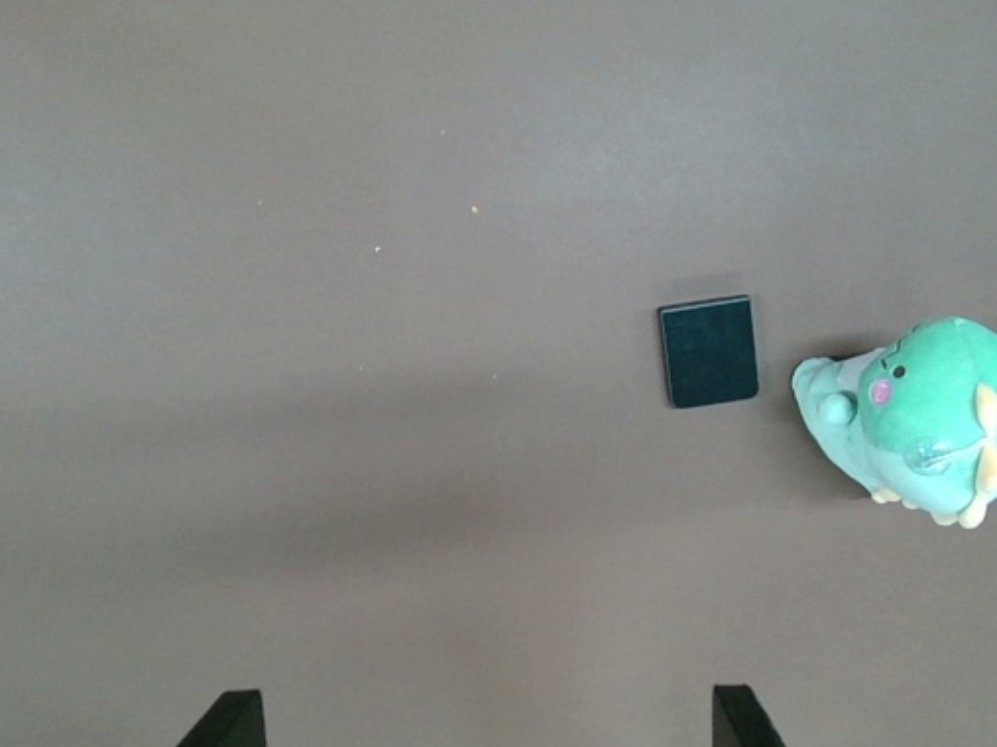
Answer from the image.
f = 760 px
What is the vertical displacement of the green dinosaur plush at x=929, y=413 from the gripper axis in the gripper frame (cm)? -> up by 3.3
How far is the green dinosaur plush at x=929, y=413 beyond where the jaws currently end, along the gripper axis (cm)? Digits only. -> 29.8
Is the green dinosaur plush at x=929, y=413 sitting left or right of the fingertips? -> right
